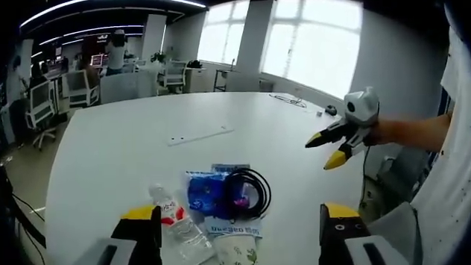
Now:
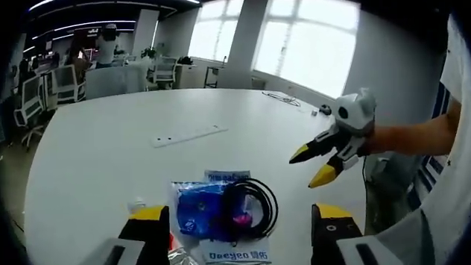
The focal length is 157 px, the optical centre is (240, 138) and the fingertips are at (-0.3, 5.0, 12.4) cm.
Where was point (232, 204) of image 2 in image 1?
[233, 190]
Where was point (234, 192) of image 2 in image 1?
[233, 180]
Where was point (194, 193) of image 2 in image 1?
[202, 179]
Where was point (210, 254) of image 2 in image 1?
[212, 227]
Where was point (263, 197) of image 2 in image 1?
[259, 185]
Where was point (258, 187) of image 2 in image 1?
[254, 177]
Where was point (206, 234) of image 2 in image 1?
[210, 211]
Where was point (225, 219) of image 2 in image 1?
[226, 201]
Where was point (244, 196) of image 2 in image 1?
[242, 184]
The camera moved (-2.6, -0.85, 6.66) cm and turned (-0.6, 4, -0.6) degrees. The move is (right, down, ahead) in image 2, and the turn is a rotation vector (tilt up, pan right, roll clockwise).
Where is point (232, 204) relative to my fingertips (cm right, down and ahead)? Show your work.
In image 1: (233, 190)
Lens distortion: too large to triangulate
Depth ≈ 24.5 cm
Right of the camera ≈ -1.3 cm
Down from the camera ≈ 11.0 cm
From the fingertips = (right, down, depth) - fingertips = (-1.3, 11.0, 24.5) - (-0.3, 5.0, 12.4) = (-1.0, 6.0, 12.1) cm
Between the fingers? no
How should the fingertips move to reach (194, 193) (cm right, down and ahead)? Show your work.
In image 1: (202, 179)
Lens distortion: too large to triangulate
Depth ≈ 21.9 cm
Right of the camera ≈ -7.0 cm
Down from the camera ≈ 8.4 cm
From the fingertips = (right, down, depth) - fingertips = (-7.0, 8.4, 21.9) - (-0.3, 5.0, 12.4) = (-6.7, 3.4, 9.5) cm
Between the fingers? no
